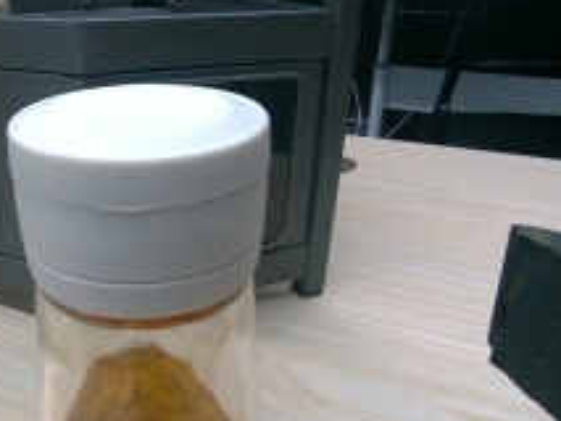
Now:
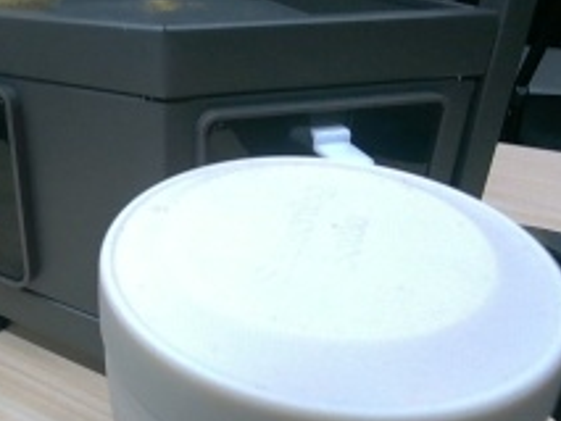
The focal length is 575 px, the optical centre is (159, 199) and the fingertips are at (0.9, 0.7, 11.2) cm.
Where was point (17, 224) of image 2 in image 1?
out of view
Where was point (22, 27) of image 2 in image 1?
out of view
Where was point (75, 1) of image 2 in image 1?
[21, 14]
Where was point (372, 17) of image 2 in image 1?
[239, 14]
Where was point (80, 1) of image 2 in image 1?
[25, 13]
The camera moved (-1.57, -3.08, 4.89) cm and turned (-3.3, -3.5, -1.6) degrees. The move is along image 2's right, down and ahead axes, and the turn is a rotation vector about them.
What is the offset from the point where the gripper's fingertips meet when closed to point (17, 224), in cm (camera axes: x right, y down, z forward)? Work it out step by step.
Match in image 1: out of view, so can't triangulate
Depth by eye ≈ 21.4 cm
Right of the camera = (x − centre x) × depth ÷ focal length = (17 − 159) × 21.4 ÷ 575 = -5.3 cm
Down from the camera = (y − centre y) × depth ÷ focal length = (224 − 199) × 21.4 ÷ 575 = 0.9 cm
From the fingertips = (right, down, depth) − fingertips = (-5.3, 0.9, 21.4) − (0.9, 0.7, 11.2) = (-6.2, 0.2, 10.2) cm
Would closing now pinch that exact spot? no
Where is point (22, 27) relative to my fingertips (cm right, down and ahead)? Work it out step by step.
Match in image 1: out of view, so can't triangulate
Depth by eye ≈ 17.9 cm
Right of the camera = (x − centre x) × depth ÷ focal length = (22 − 159) × 17.9 ÷ 575 = -4.3 cm
Down from the camera = (y − centre y) × depth ÷ focal length = (27 − 199) × 17.9 ÷ 575 = -5.4 cm
From the fingertips = (right, down, depth) − fingertips = (-4.3, -5.4, 17.9) − (0.9, 0.7, 11.2) = (-5.2, -6.1, 6.7) cm
Would closing now pinch that exact spot? no
